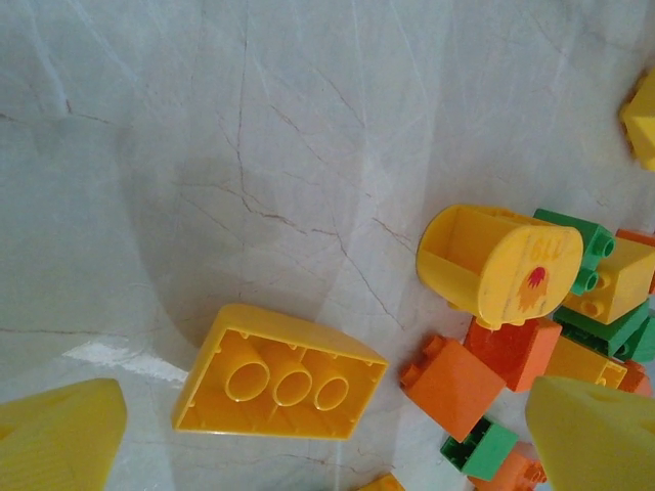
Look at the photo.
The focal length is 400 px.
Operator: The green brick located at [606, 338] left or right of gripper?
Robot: Right.
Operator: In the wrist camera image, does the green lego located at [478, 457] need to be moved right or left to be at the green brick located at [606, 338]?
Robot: Right.
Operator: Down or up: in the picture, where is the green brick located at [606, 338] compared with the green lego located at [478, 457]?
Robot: Up.
